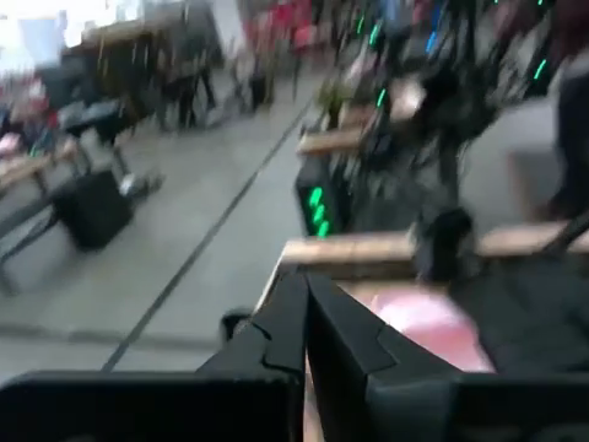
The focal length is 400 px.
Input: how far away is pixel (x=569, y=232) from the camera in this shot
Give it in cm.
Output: 71.5 cm or so.
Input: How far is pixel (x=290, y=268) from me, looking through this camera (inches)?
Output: I'd say 38.2 in.
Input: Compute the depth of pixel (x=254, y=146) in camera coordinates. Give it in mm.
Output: 5029 mm, roughly.
